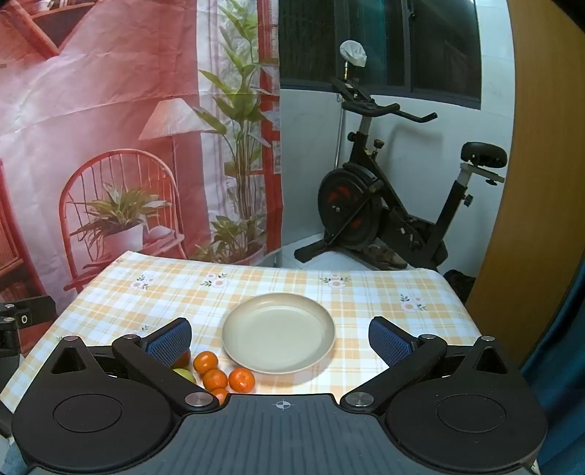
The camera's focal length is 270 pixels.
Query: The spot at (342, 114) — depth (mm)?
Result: about 1601 millimetres
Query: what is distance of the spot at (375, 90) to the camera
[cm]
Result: about 146.6 centimetres
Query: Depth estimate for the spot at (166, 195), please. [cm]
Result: about 83.0 centimetres
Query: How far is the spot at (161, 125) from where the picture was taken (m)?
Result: about 0.718 metres
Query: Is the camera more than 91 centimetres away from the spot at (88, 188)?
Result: no
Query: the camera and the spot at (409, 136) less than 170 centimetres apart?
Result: yes
